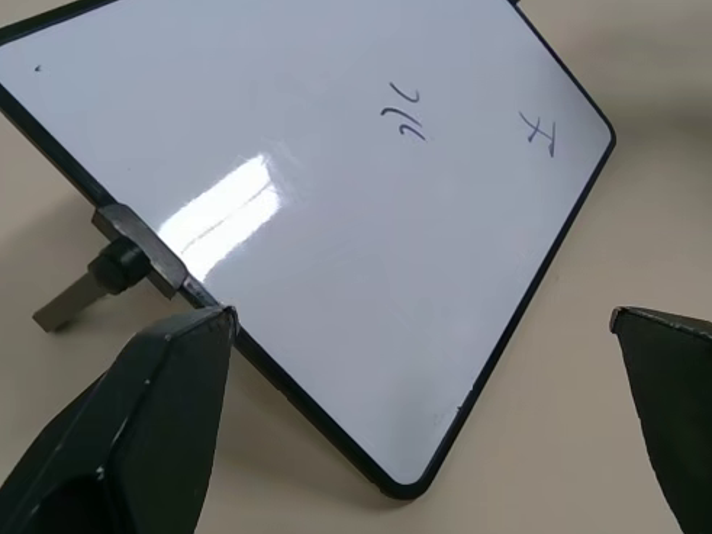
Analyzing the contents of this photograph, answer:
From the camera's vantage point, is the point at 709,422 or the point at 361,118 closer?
the point at 709,422

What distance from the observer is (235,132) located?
8.05 inches

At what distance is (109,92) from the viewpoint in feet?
0.60

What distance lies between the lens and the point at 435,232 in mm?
243

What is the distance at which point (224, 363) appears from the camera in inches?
4.01

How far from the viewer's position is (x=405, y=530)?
18.8cm

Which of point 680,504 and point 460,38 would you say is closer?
point 680,504

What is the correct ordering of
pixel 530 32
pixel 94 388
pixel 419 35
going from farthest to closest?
1. pixel 530 32
2. pixel 419 35
3. pixel 94 388

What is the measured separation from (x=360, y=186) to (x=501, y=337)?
8.7 cm

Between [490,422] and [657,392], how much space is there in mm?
137

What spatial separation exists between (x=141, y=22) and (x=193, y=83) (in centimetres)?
2.6

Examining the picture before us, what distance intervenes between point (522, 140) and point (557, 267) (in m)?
0.07

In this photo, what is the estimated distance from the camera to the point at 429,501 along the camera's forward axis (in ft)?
0.64

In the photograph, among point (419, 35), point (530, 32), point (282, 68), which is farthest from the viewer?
point (530, 32)

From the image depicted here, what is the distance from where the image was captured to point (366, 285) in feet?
0.70

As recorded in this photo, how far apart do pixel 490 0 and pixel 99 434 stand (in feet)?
1.08

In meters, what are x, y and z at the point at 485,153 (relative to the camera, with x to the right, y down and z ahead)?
(0.063, -0.055, 0.277)

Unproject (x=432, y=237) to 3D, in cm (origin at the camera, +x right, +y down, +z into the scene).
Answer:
(3.3, -1.2, 24.1)

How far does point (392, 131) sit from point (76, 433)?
0.675 ft

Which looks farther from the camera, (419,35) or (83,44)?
(419,35)

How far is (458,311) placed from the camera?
234 millimetres

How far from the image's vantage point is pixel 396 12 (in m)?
0.27

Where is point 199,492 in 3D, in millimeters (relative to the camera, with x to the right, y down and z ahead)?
(-23, 33, 83)
